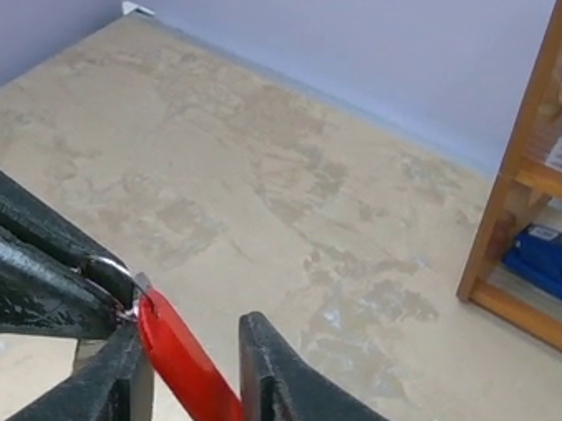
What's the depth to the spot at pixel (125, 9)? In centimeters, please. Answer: Estimated at 98.7 centimeters.
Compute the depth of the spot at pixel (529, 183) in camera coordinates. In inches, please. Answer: About 18.3 inches from the camera.
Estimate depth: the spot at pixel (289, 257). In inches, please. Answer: I'd estimate 24.2 inches.
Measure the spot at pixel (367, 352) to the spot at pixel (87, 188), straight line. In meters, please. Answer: I get 0.340 meters.
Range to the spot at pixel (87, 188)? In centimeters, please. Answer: 68.1 centimeters, roughly.
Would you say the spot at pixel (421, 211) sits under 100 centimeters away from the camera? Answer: Yes.
